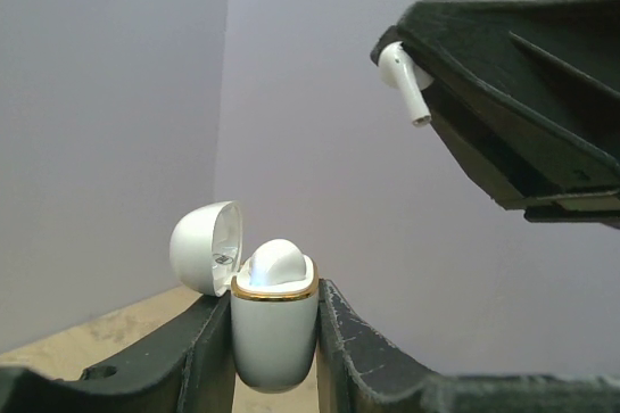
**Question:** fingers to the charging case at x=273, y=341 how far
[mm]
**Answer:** 42

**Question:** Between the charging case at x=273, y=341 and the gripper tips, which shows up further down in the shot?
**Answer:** the charging case at x=273, y=341

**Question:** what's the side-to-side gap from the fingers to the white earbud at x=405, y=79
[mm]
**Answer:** right 40

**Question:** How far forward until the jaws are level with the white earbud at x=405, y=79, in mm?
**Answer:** 42

